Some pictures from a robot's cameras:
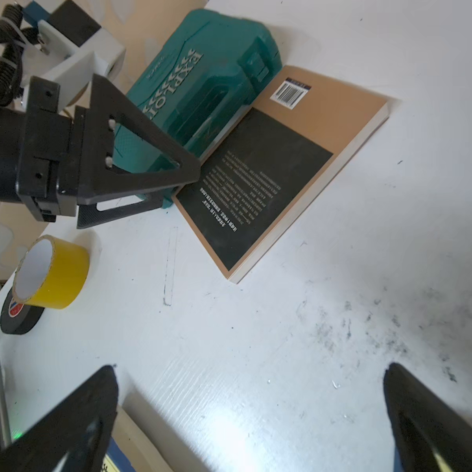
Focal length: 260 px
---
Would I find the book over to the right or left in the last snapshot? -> right
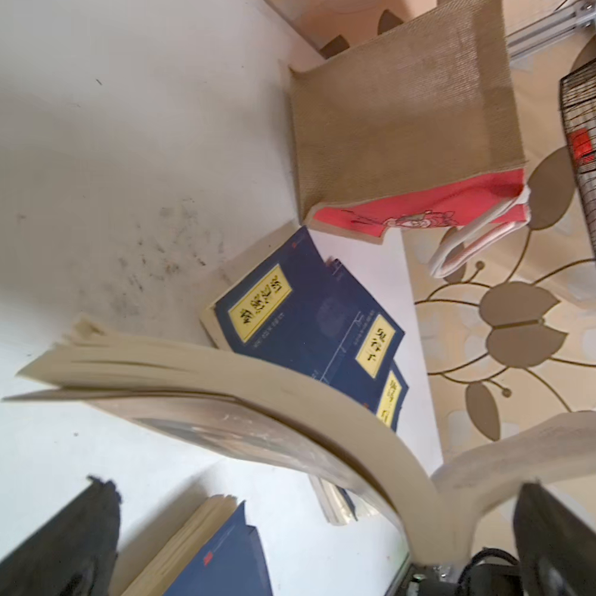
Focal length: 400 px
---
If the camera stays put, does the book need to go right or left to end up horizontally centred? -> right
